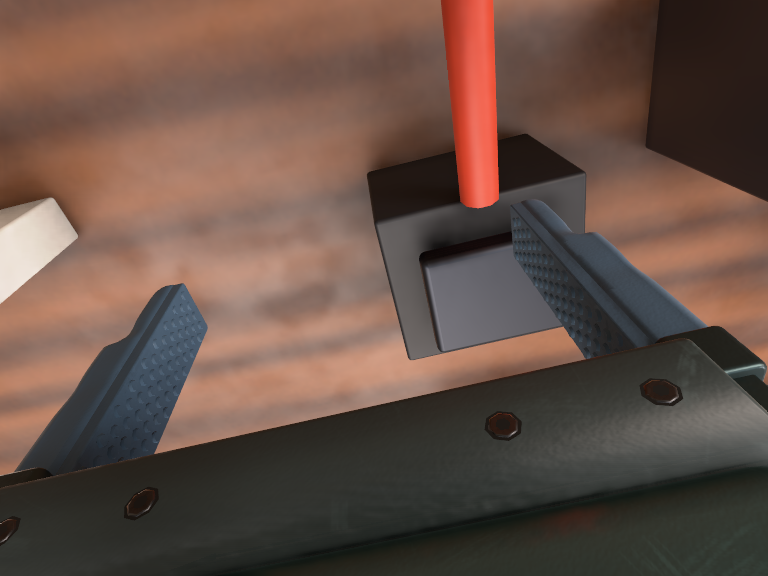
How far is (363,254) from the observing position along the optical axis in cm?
27.1

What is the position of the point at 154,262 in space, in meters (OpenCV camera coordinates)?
(-0.136, -0.015, 0.263)

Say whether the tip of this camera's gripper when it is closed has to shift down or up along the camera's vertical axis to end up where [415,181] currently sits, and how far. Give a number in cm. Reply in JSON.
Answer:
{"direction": "up", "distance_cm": 4.5}

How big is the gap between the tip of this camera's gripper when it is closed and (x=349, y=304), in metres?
0.139

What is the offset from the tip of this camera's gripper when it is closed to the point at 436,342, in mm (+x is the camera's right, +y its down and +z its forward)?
(35, 32, 51)

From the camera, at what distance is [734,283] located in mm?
306

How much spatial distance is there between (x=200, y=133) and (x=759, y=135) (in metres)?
0.247

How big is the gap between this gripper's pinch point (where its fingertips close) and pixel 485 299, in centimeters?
6.7

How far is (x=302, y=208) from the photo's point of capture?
9.94 inches

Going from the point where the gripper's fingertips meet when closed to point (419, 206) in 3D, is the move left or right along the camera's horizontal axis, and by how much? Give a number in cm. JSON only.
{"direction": "right", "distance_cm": 2.6}

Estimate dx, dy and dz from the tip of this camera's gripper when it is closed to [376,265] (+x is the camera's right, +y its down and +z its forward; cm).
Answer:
(0.7, -0.7, 12.4)

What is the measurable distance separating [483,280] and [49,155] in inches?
8.89

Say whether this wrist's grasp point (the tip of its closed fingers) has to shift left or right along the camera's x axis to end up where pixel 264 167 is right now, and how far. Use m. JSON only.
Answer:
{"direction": "left", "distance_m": 0.053}

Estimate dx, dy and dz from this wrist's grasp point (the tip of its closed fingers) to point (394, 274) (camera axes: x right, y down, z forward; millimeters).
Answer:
(16, 1, 47)

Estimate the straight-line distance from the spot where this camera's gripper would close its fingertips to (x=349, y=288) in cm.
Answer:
13.1

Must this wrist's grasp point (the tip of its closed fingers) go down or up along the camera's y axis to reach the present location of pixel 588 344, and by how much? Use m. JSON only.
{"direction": "down", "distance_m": 0.020}

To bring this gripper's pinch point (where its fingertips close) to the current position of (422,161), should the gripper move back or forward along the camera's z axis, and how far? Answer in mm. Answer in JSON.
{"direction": "forward", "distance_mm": 85}

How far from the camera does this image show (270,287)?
27.8 cm

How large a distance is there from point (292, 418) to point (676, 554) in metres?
0.323

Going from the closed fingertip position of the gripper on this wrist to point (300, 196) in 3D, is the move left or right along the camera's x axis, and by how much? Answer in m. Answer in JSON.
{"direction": "left", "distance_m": 0.036}
